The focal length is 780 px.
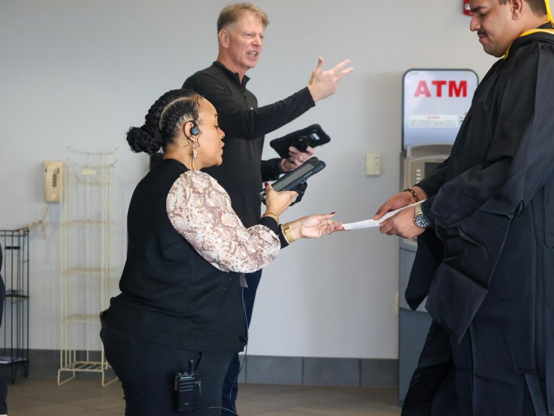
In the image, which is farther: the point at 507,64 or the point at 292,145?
the point at 292,145

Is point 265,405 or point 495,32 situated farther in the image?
point 265,405

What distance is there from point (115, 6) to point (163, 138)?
109 inches

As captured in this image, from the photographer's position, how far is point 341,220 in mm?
4837

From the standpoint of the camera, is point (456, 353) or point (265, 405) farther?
point (265, 405)

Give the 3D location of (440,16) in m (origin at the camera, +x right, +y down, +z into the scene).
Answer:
(0.98, -1.15, 4.66)

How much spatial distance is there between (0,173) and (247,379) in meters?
2.07

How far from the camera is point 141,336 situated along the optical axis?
2.23 meters

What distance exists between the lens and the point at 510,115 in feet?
7.37

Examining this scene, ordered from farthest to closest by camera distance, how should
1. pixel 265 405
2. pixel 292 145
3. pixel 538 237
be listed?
pixel 265 405 → pixel 292 145 → pixel 538 237

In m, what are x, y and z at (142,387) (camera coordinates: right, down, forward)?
(-0.39, 0.52, 2.24)

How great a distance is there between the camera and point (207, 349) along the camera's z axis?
7.44ft

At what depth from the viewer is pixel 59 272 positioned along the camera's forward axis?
16.4 ft

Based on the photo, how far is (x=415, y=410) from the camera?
8.55ft

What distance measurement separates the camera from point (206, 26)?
481 cm

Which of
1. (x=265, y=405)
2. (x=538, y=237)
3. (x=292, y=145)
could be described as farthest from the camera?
(x=265, y=405)

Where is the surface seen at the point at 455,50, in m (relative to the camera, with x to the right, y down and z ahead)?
(1.07, -0.94, 4.66)

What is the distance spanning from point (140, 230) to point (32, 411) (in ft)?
8.24

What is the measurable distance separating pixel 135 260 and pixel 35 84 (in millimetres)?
3074

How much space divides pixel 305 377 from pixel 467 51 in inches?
88.0

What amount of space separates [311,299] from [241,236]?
2.66m

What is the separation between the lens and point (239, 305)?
2.38m

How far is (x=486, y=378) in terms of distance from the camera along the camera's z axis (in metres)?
2.30
